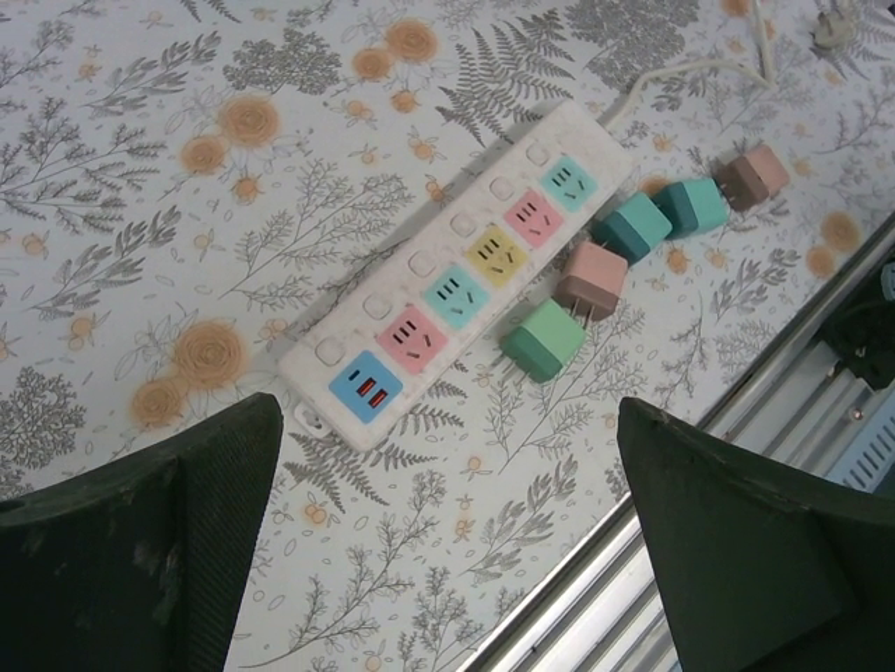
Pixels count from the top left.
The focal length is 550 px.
- If someone pokes the left side of the pink plug @ <592, 280> from the camera's perspective, does it slide closer or farther with respect to the socket strip @ <368, 360>?
- farther
- Setting something down next to the socket strip @ <368, 360> but not between the green plug @ <548, 339> and the socket strip @ <368, 360>, which side of the socket strip @ <368, 360> should it go, left or right?
- left
- With y pointing up, when moving the mouse from the teal plug @ <694, 206> to the socket strip @ <368, 360>, is the vertical offset negative or positive?
- negative
- If you kept only the pixel columns with index below width / 2, would the teal plug @ <694, 206> still be visible?
- no
- To grab the green plug @ <548, 339>, should the operator jog the gripper to the left or right, as seen in the camera image?
- right
